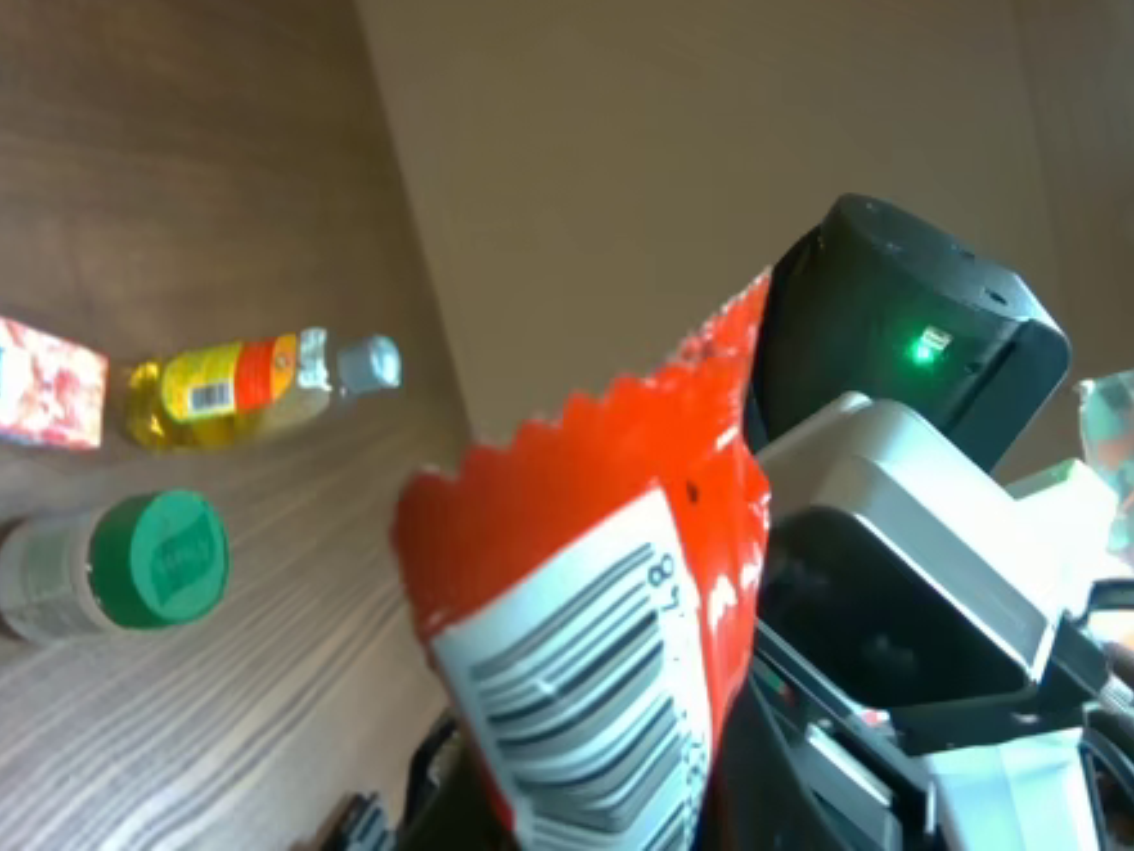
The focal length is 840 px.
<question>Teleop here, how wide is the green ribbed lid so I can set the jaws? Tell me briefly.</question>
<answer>I'd put it at 61 mm.</answer>
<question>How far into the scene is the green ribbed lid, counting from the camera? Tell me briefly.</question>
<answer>The green ribbed lid sits about 395 mm away.</answer>
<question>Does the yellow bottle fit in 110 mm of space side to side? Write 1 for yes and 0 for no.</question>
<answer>1</answer>
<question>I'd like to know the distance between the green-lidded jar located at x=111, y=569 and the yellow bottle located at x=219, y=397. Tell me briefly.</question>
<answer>I get 130 mm.</answer>
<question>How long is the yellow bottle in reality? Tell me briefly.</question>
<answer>Probably 170 mm.</answer>
